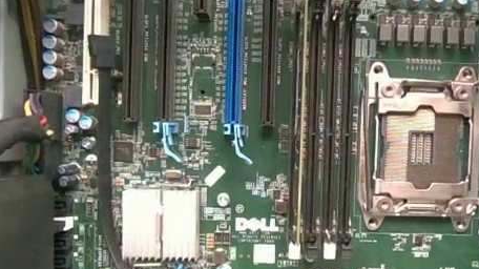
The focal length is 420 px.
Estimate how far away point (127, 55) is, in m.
0.243
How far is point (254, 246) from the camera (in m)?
0.258
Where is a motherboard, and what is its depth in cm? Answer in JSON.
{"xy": [312, 122], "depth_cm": 25.5}
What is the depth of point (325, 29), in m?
0.254
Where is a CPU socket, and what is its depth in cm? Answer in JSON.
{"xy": [420, 138], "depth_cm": 25.7}
